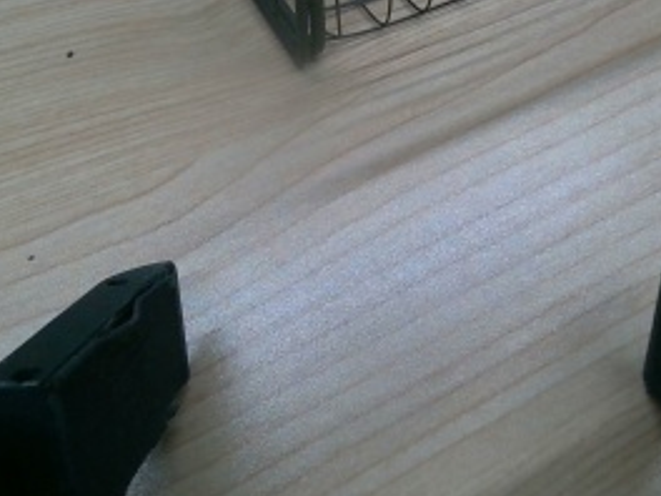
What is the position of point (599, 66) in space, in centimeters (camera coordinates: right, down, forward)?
(6.8, -4.6, 13.4)

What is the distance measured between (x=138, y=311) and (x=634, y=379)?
8.7cm

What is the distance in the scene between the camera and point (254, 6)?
0.492ft

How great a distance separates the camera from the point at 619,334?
0.331 feet

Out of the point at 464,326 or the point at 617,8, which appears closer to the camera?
the point at 464,326

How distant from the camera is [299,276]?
110mm

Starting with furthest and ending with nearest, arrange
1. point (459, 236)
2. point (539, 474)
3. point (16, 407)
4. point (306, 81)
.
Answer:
point (306, 81) → point (459, 236) → point (539, 474) → point (16, 407)

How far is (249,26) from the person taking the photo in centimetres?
14.6

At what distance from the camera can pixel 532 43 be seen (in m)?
0.139

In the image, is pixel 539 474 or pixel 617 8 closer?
pixel 539 474

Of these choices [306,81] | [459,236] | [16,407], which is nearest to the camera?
[16,407]

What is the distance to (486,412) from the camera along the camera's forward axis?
0.313 ft

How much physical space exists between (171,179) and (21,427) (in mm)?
71

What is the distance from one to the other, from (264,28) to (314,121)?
0.115 feet

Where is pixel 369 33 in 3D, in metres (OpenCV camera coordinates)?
(0.010, -0.056, 0.143)

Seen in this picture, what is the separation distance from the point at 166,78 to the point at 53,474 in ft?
0.334

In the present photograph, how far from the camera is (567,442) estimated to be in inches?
3.63

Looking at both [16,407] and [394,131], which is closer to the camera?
[16,407]

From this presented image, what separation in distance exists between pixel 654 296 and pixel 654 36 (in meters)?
0.076

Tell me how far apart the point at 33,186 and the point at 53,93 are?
0.091 ft

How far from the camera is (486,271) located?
10.9cm

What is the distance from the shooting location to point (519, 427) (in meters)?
0.094

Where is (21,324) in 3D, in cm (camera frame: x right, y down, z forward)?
(-6.0, 1.5, 10.9)
